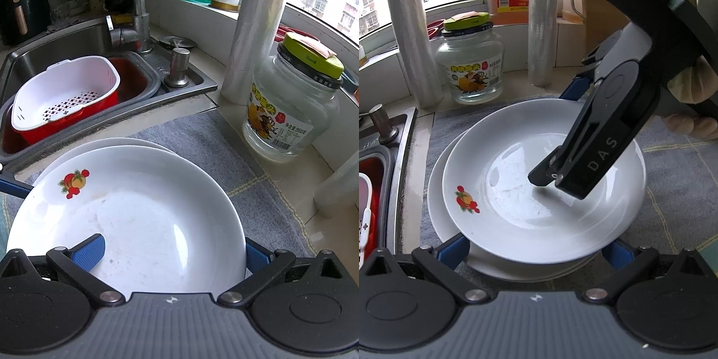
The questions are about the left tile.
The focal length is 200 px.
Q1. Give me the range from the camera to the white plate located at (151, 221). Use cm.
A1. roughly 15.2 cm

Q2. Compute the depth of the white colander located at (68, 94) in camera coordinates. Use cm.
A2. roughly 38.3 cm

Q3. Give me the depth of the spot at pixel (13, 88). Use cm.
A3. roughly 38.7 cm

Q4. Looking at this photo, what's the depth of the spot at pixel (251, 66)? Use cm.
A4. roughly 24.2 cm

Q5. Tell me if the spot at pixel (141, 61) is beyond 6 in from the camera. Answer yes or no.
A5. yes

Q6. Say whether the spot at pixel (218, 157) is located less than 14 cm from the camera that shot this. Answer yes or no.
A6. no

